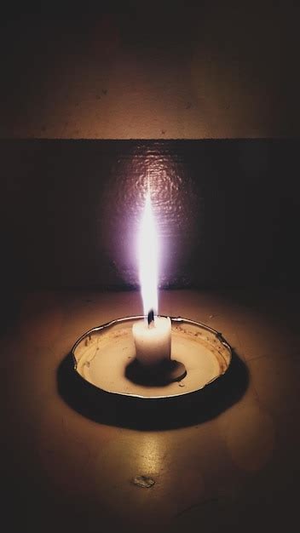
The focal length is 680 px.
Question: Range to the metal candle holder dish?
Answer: 0.368 m

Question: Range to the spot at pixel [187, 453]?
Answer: 0.298 m

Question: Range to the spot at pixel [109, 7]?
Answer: 0.408 m

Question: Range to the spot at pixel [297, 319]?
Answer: 0.403 m

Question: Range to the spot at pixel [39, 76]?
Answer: 0.418 m

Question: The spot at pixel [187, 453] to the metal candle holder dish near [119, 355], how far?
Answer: 0.085 m

